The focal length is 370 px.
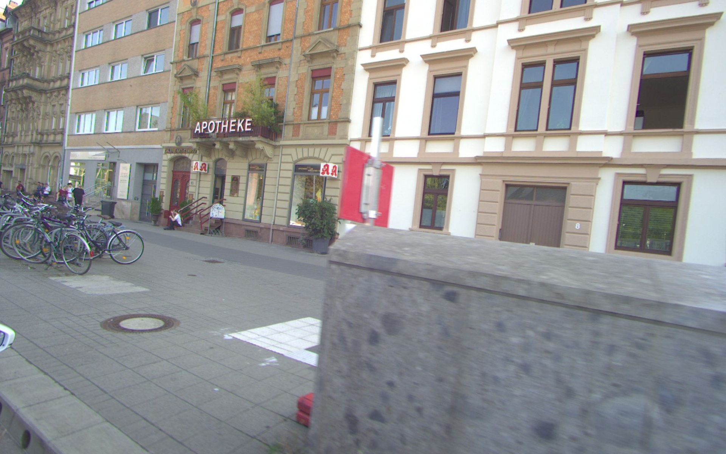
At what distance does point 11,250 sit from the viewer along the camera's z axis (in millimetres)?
7889

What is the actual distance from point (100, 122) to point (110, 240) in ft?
78.9

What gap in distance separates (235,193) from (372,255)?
1829 centimetres

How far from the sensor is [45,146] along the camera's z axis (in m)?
30.5

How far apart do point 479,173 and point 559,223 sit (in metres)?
2.90

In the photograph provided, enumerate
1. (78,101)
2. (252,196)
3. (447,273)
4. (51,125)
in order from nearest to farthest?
(447,273) < (252,196) < (78,101) < (51,125)

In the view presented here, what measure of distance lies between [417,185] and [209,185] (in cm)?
1185

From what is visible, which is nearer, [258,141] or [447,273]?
[447,273]

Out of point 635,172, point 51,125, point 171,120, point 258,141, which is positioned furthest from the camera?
point 51,125

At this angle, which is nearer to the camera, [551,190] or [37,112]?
[551,190]

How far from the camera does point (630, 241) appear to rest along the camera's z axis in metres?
10.6

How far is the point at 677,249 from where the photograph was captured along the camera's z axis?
388 inches

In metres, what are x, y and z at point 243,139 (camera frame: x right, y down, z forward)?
(-5.51, -4.27, 16.96)

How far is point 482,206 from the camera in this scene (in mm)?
12256

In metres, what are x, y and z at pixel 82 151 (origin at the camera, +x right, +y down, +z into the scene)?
(-20.68, -6.04, 27.40)

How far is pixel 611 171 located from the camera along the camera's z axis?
420 inches

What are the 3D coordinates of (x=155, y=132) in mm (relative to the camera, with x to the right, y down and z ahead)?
(-12647, -6105, 22591)

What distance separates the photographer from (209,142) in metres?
18.5

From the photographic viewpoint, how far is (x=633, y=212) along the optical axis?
34.4ft

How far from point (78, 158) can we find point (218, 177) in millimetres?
15604

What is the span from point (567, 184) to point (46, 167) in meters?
38.5

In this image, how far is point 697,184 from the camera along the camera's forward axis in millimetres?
9714

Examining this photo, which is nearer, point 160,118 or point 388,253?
point 388,253
